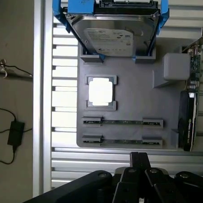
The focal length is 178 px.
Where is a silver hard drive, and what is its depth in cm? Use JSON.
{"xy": [112, 35], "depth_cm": 22.5}
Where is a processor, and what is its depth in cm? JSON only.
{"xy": [101, 92], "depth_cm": 31.9}
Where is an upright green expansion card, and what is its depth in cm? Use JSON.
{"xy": [189, 114], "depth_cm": 25.9}
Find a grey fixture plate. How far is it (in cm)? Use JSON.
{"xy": [130, 94], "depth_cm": 33.1}
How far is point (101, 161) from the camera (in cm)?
34.7
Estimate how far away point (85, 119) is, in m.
0.312
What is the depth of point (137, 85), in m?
0.330
